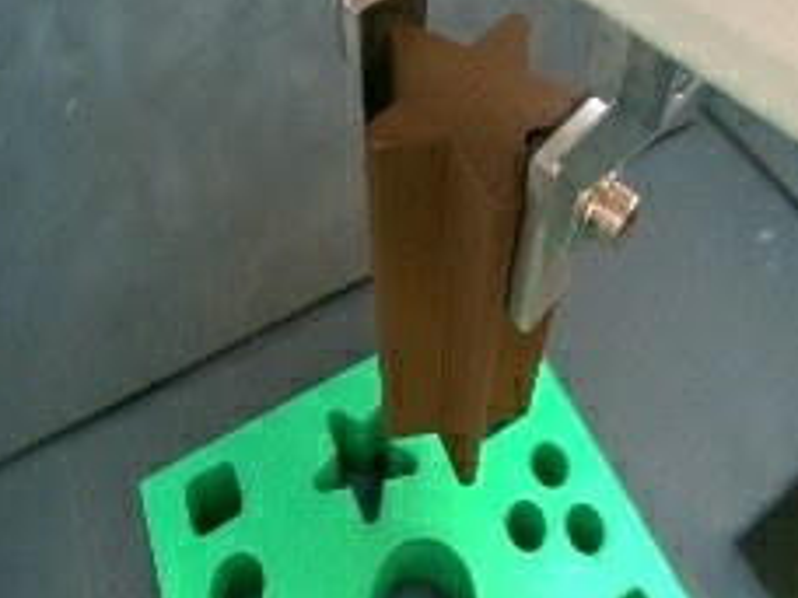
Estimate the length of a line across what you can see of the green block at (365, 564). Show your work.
Actual size ~ 25.6 cm
Opposite edges: (159, 564), (666, 564)
Size in the image = 666 - 159 = 507 px
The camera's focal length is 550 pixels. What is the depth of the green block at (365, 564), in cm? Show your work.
Distance = focal length * actual size / size in the image = 550 * 25.6 / 507 = 27.8 cm
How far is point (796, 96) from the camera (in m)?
0.061
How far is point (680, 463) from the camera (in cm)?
36.8
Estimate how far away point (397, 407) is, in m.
0.178
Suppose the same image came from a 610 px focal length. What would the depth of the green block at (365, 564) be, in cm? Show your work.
Distance = focal length * actual size / size in the image = 610 * 25.6 / 507 = 30.8 cm
